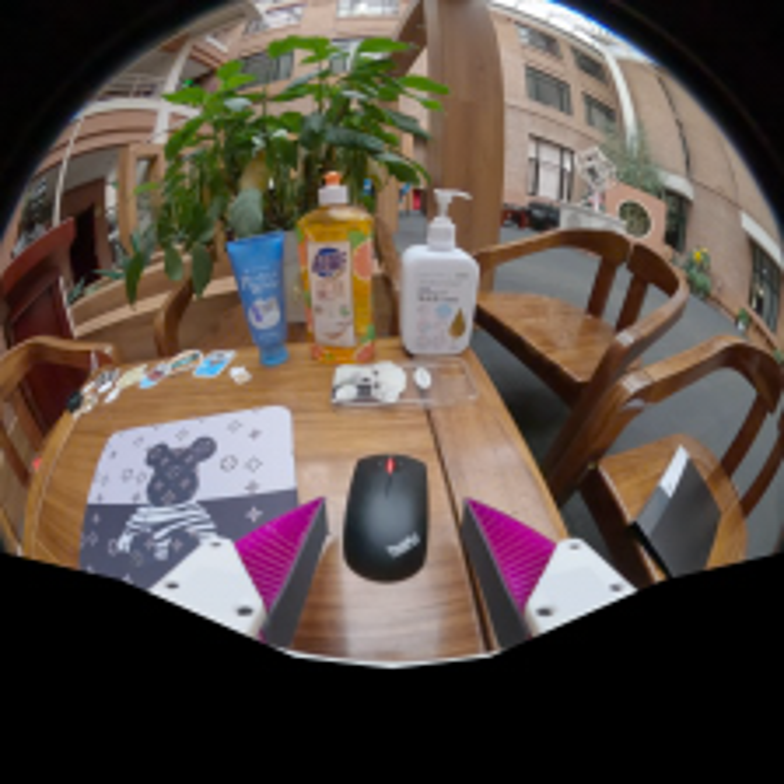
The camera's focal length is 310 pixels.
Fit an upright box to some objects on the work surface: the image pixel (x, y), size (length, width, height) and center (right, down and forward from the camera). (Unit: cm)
1. black computer mouse: [386, 498]; [8.9, 5.3, 2.6]; [-0.5, 8.6, 19.8] cm

